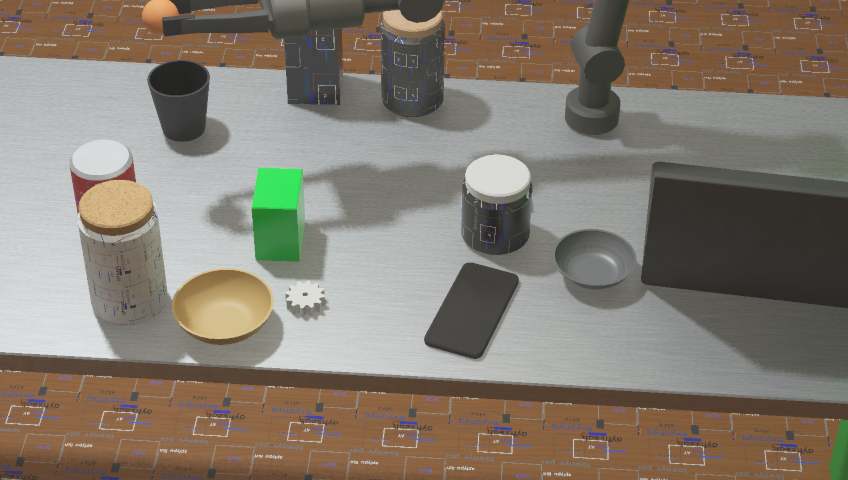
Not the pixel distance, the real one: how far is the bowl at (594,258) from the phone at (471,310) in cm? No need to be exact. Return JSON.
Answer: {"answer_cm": 18}
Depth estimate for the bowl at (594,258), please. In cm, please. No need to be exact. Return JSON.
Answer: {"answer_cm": 206}
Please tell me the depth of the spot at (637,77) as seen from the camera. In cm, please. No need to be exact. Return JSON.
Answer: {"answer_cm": 359}
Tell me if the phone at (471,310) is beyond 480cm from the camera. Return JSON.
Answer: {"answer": false}
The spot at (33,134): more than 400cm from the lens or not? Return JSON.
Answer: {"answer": false}
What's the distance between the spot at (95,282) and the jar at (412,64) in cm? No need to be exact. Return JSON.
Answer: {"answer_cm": 52}
